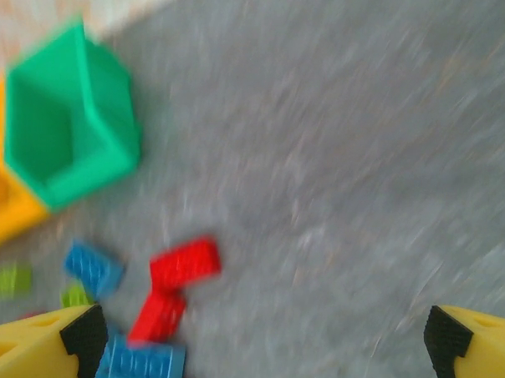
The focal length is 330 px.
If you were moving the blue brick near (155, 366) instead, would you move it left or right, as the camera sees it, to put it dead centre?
Right
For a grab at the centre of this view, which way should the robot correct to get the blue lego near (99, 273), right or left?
Left
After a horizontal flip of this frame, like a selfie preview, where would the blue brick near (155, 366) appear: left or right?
Right
